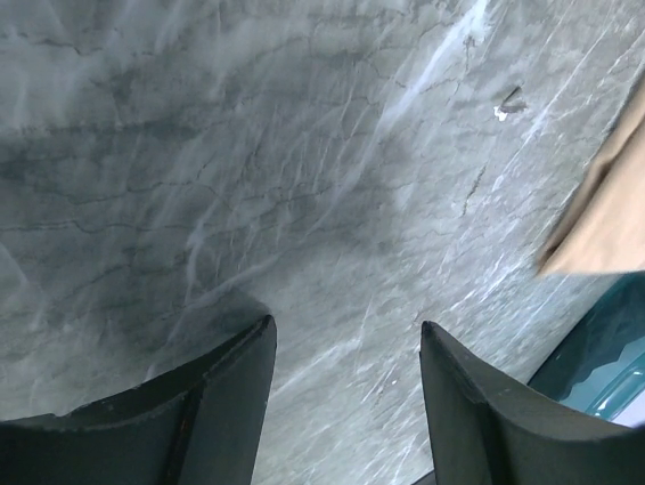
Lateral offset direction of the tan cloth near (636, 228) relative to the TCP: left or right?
right
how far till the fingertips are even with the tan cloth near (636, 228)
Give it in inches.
4.2
